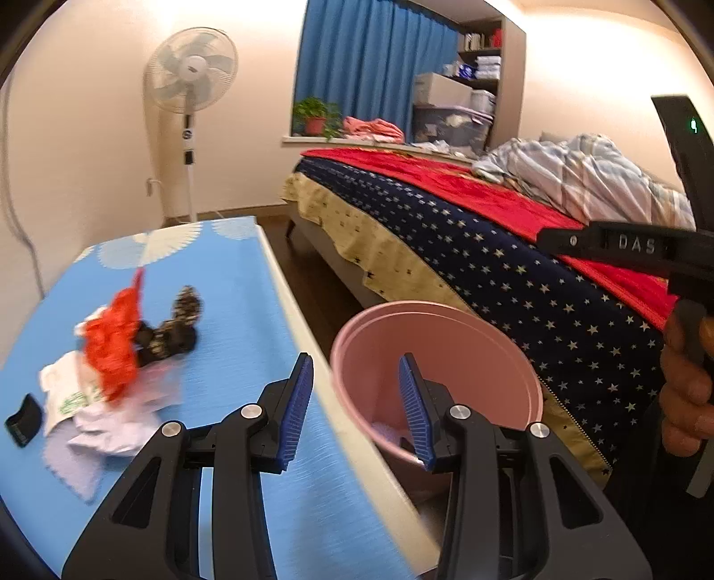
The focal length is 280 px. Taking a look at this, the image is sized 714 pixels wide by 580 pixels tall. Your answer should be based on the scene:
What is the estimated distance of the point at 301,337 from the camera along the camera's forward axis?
0.283m

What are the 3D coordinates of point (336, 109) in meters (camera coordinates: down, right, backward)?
(-1.306, -0.150, -1.670)

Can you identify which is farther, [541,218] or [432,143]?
[432,143]

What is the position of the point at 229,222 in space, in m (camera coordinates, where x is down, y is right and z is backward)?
(-0.151, -0.282, -0.546)

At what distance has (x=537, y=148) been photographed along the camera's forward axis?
0.661 m

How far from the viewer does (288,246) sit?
1.320 meters

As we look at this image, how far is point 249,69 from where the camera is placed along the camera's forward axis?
1.050 meters

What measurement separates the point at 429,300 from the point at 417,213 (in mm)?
149

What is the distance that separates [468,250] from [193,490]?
0.393 m

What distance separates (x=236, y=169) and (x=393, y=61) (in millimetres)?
1784

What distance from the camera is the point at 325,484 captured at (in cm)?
15.4

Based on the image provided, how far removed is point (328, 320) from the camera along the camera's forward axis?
2.907ft

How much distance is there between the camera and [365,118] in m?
2.066

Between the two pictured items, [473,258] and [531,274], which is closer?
[531,274]

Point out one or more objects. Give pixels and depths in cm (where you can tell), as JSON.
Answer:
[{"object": "dark patterned wrapper", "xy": [174, 330], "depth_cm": 22.4}, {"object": "blue table", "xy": [232, 312], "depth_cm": 30.5}, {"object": "orange-red wrapper", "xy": [116, 344]}]

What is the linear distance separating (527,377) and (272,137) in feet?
5.307

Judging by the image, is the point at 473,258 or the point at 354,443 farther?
the point at 473,258

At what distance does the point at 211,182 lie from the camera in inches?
51.66
